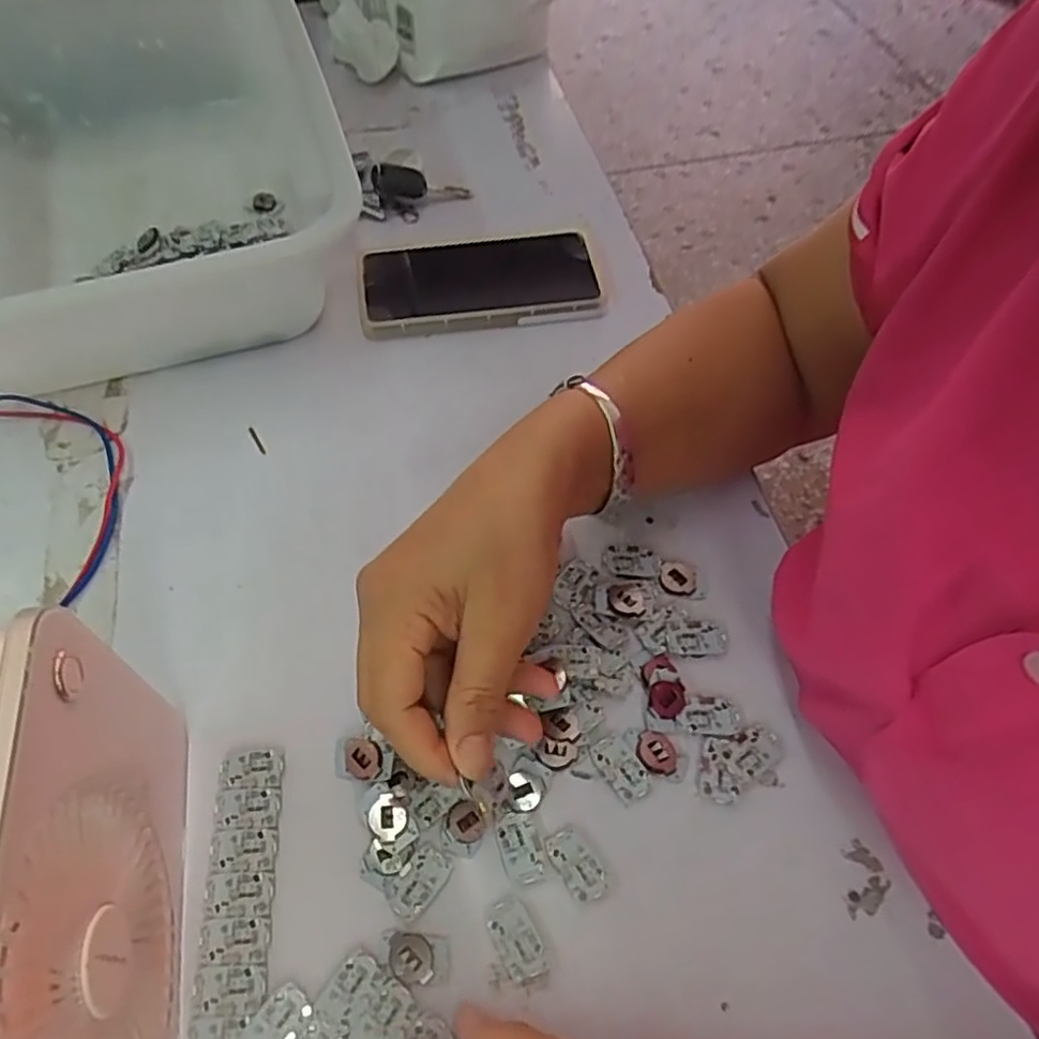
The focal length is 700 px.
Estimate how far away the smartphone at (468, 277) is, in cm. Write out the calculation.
Edge pixels: (361, 296), (597, 272)
True size across the view: about 16.5 cm
Size in the image = sqrt((597 - 361)^2 + (296 - 272)^2) = 237 px
Depth = focal length * true size / size in the image = 700 * 16.5 / 237 = 48.7 cm
